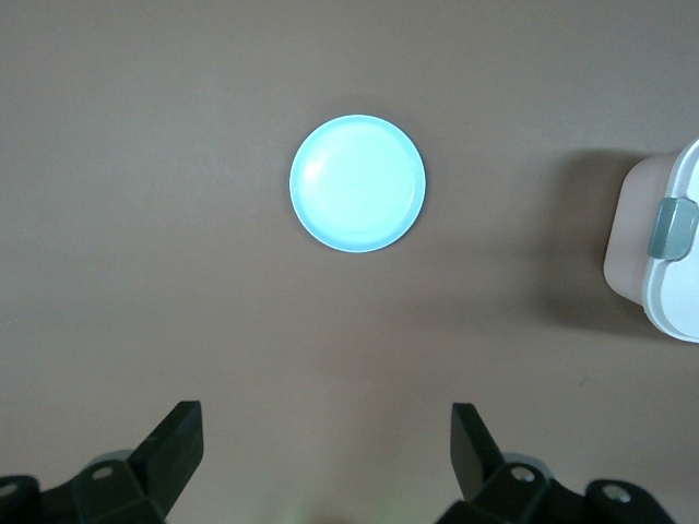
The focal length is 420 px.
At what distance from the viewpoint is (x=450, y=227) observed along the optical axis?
1.986 ft

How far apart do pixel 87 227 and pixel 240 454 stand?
0.418 m

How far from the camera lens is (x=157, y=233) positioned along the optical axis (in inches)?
24.25

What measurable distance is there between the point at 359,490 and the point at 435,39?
0.682m

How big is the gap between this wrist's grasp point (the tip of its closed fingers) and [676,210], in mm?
458

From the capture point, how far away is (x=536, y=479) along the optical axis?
0.336 ft

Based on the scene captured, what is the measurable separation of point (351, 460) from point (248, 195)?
0.439 m

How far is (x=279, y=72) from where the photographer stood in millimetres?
575

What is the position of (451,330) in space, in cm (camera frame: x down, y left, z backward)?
(9.5, -14.7, -63.0)

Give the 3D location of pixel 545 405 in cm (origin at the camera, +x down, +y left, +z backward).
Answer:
(21.4, -29.6, -64.7)

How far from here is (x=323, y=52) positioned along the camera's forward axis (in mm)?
570

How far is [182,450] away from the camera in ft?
0.442

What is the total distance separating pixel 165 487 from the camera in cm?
12.3

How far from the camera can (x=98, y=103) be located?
23.11 inches

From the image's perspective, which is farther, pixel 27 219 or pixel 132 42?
pixel 27 219

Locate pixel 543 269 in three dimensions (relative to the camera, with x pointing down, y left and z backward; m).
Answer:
(0.003, -0.276, -0.612)

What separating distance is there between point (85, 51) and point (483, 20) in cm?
54.2

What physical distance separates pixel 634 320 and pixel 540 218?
211 millimetres

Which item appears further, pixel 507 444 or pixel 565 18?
pixel 507 444

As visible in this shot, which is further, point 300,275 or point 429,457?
point 429,457

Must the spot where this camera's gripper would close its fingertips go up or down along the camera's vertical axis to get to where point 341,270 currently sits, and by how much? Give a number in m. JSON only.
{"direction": "up", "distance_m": 0.057}

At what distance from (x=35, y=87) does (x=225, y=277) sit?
0.370 m

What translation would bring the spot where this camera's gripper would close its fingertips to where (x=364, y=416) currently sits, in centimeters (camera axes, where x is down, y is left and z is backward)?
(17.0, -2.8, -49.2)

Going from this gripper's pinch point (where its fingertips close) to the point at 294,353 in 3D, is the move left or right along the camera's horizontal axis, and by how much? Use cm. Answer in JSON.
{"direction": "left", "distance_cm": 7.8}

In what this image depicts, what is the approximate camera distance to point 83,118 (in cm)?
59.1
